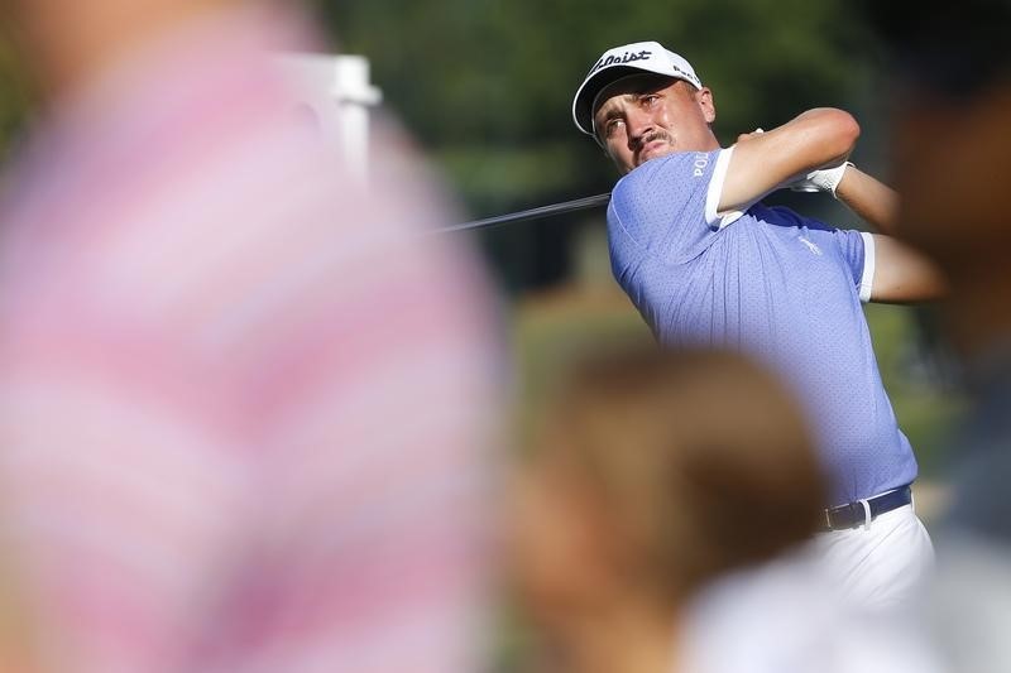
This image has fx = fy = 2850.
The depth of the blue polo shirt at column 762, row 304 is 4.71 m.
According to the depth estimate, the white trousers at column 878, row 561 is 4.74 m from the camera.
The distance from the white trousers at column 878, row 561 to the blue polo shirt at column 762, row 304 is 0.47 m.
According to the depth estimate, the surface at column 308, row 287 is 2.93 m from the camera.
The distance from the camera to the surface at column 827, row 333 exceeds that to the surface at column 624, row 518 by 1.75 m.
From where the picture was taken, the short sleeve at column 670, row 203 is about 4.77 m away.
